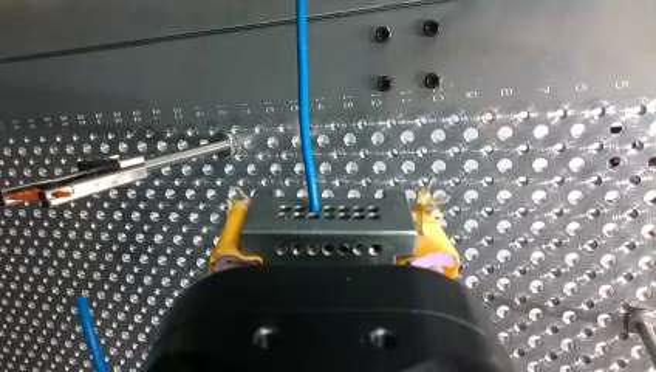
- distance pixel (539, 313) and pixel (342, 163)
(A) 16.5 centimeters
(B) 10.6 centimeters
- (A) 16.5 centimeters
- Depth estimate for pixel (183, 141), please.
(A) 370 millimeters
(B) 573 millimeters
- (A) 370 millimeters
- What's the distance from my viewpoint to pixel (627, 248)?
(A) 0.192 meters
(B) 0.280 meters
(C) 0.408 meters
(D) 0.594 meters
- (B) 0.280 meters
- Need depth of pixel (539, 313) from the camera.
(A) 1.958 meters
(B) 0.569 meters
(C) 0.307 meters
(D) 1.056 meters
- (C) 0.307 meters
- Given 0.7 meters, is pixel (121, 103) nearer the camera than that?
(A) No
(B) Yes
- (B) Yes
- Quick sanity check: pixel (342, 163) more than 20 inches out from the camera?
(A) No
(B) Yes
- (A) No
